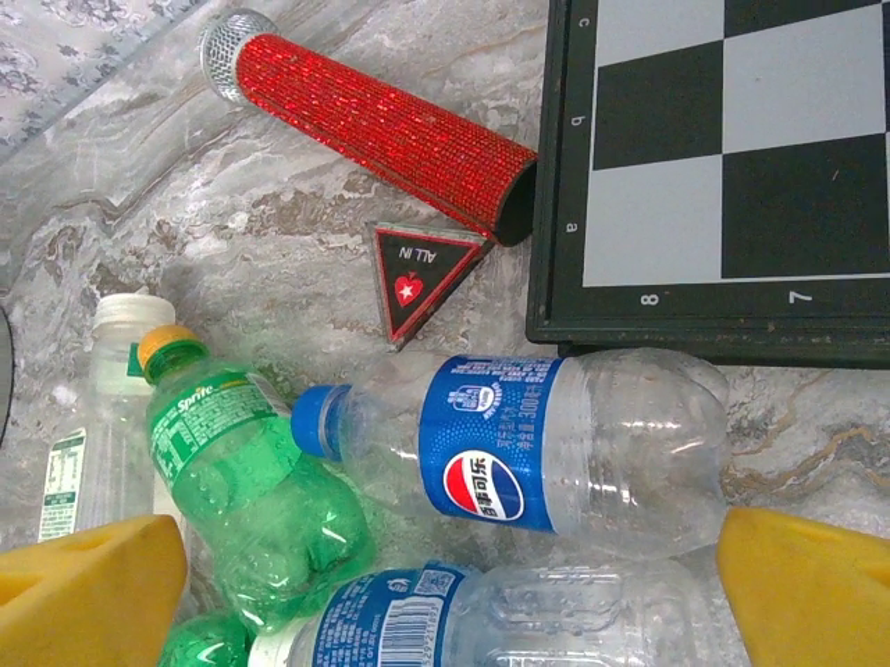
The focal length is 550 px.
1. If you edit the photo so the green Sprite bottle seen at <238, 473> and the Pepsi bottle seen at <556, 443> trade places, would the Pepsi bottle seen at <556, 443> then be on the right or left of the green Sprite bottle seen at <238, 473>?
Left
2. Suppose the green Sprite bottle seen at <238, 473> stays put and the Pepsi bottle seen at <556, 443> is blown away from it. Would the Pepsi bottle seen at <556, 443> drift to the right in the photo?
Yes
